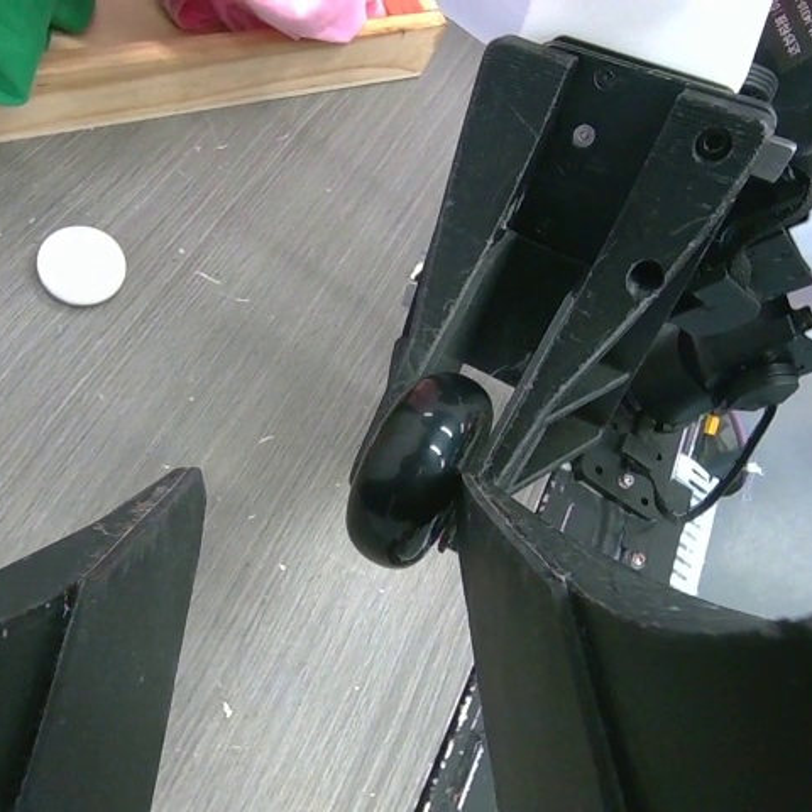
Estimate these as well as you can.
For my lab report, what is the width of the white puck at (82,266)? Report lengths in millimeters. 50 mm
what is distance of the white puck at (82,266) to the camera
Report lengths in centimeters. 39 cm
